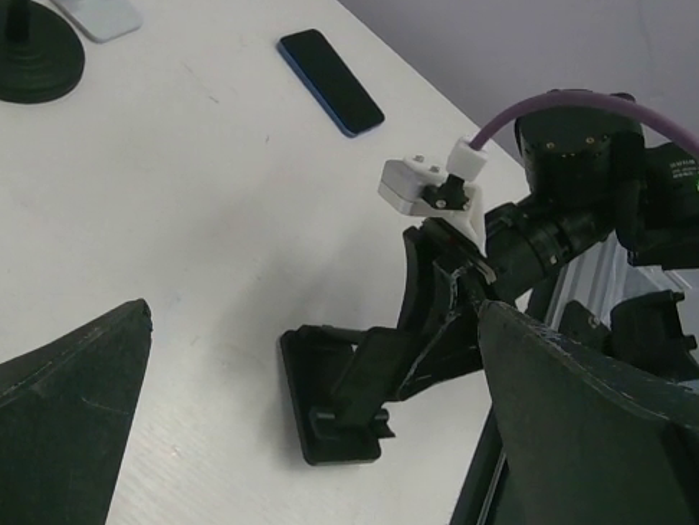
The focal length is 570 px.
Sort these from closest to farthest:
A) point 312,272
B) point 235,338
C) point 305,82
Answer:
point 235,338
point 312,272
point 305,82

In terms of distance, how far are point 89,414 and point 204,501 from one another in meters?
0.329

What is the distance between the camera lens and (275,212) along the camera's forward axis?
54.6 cm

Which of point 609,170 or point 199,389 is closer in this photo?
point 609,170

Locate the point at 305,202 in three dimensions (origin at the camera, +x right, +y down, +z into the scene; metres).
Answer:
(-0.045, -0.062, 0.571)

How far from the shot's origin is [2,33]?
1.521ft

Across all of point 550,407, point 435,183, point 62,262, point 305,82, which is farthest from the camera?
point 305,82

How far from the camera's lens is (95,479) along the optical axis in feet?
0.366

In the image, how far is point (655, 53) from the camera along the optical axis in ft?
2.260

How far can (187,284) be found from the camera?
1.532ft

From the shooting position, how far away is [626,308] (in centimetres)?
58.1

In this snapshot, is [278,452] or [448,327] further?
[278,452]

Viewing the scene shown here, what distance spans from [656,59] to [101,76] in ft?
2.083

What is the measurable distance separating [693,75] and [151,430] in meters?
0.714

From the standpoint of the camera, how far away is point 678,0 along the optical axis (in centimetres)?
64.4

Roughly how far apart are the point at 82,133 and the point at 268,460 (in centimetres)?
31.9

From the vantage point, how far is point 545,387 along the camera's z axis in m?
0.107

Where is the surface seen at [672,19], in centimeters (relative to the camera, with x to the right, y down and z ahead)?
(37.2, -28.1, 65.8)

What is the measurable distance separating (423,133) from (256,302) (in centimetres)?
34.9

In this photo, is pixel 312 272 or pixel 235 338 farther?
pixel 312 272

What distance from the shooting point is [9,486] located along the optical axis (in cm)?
8.0

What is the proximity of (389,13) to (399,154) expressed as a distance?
253 mm

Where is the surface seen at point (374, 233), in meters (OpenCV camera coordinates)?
(0.026, -0.031, 0.599)
